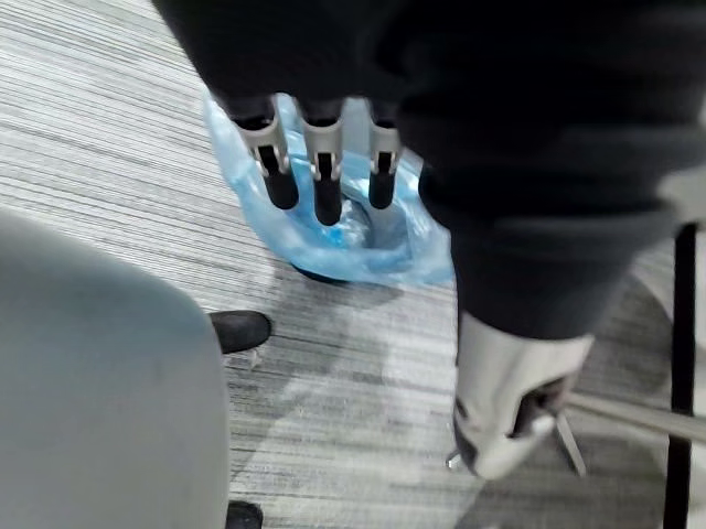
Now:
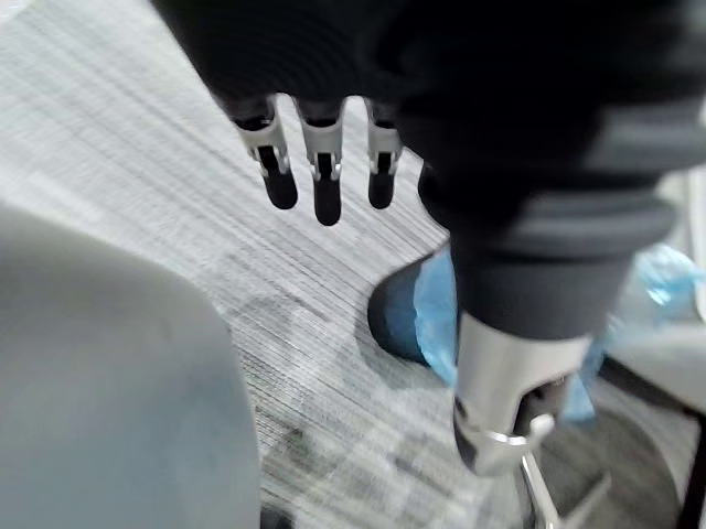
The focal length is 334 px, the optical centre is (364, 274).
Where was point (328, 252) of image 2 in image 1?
[214, 197]
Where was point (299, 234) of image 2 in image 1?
[173, 187]
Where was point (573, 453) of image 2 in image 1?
hidden
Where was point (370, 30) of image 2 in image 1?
on the gripper
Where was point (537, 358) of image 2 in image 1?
on the gripper
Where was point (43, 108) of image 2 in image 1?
out of view
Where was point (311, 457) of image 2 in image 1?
[271, 402]
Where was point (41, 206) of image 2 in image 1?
out of view
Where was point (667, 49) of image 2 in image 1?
on the gripper
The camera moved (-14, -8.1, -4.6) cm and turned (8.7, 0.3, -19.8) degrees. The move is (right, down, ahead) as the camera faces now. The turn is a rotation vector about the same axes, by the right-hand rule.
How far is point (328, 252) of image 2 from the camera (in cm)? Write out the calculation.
In image 1: (214, 197)
Lens distortion: small
With the camera's turn undone = (214, 197) rotated by (-8.7, -0.3, 19.8) degrees = (242, 203)
Disparity in x = 242 - 328 = -86 px
Pixels from centre = 242 - 364 = -122 px
Depth = (focal length · move right - pixels from centre · move ahead) / disparity = (334 · (-14) - (-122) · (-4.6)) / (-86) = (-4676 - 561.2) / (-86) = -5237.2 / (-86) = 60.9 cm
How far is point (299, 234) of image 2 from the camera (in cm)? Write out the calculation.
In image 1: (173, 187)
Lens distortion: small
With the camera's turn undone = (173, 187) rotated by (-8.7, -0.3, 19.8) degrees = (209, 181)
Disparity in x = 209 - 299 = -90 px
Pixels from centre = 209 - 364 = -155 px
Depth = (focal length · move right - pixels from centre · move ahead) / disparity = (334 · (-14) - (-155) · (-4.6)) / (-90) = (-4676 - 713) / (-90) = -5389 / (-90) = 59.9 cm
